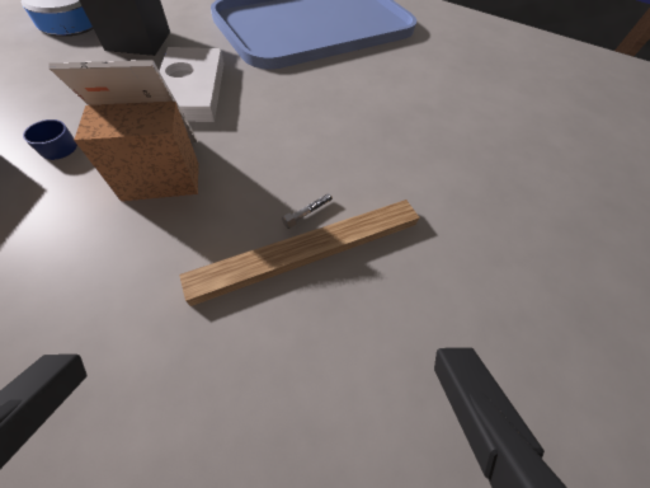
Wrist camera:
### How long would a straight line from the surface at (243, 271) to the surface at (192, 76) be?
0.274 m

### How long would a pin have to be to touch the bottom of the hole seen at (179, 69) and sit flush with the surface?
0.010 m

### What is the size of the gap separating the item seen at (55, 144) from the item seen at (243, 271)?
0.203 m

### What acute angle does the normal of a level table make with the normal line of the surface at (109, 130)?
0°

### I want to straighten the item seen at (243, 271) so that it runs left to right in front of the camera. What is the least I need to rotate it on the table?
24°

